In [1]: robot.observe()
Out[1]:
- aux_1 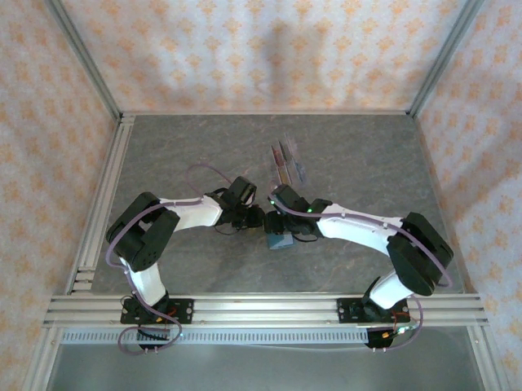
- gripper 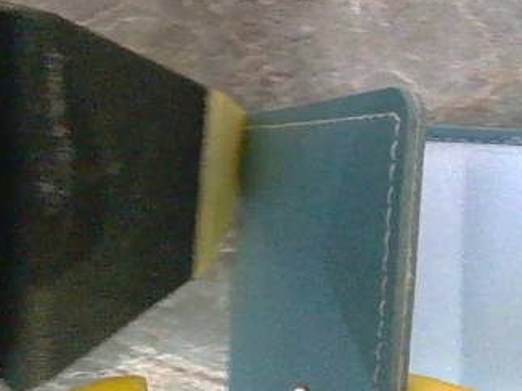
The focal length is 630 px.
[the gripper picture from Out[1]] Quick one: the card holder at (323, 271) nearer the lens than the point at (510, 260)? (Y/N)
Y.

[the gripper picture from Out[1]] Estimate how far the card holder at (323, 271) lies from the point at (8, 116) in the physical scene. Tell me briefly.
approx 5.1 cm

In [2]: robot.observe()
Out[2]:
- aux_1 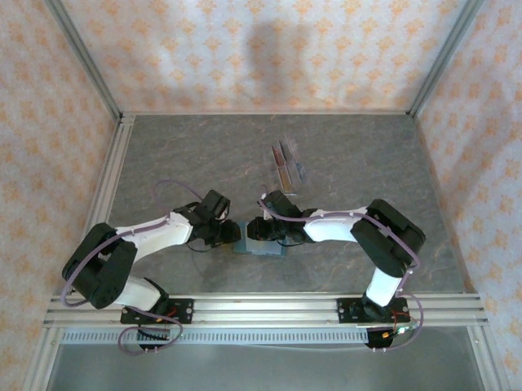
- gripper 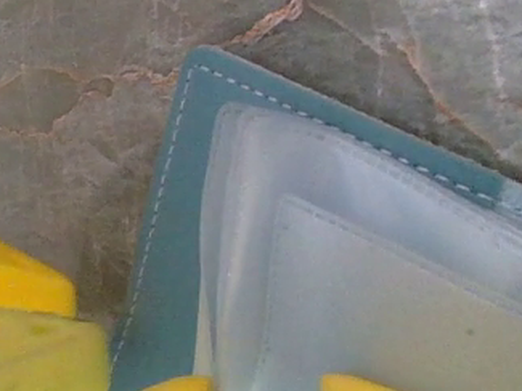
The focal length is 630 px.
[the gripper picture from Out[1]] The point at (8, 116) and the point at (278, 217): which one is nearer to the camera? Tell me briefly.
the point at (8, 116)

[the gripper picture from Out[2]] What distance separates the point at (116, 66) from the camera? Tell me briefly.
13.8 cm from the camera.

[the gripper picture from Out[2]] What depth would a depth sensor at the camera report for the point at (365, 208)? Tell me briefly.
It's 8.9 cm away.

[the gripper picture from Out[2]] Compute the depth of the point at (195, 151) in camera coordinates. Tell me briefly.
12.2 cm, roughly.

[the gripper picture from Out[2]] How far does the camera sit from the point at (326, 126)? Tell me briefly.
Maybe 9.9 cm.

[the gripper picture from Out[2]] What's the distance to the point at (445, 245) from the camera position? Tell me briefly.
I'd say 8.2 cm.

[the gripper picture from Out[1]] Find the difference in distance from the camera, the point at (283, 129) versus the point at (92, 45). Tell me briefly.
Roughly 2.7 cm.

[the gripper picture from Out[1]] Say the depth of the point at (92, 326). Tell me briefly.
Looks like 10.0 cm.

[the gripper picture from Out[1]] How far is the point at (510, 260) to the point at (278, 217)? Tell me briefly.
I'd say 5.5 cm.

